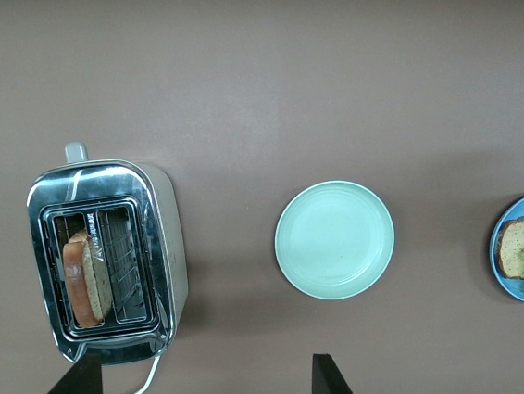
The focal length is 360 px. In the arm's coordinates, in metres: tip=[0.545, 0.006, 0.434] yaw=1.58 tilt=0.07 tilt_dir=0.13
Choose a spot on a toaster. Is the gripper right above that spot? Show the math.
Toaster: at (163, 241)
Where the gripper would land: (222, 221)
Error right in the picture: about -0.067 m
Error up in the picture: about 0.004 m
Picture right, in the arm's axes = (cos(yaw), sin(yaw)) = (cos(1.58), sin(1.58)) = (-0.009, 1.000)
Picture up, in the arm's axes = (-sin(yaw), cos(yaw)) = (-1.000, -0.009)
Move = error right * picture right + error up * picture up = -0.067 * (-0.009, 1.000) + 0.004 * (-1.000, -0.009) = (-0.003, -0.067) m
Goal = tip + move = (0.545, 0.006) + (-0.003, -0.067) = (0.542, -0.061) m
Length of the move = sqrt((-0.003)^2 + (-0.067)^2) = 0.067 m
Lined up (within 0.02 m)? 0.067 >= 0.02, so no
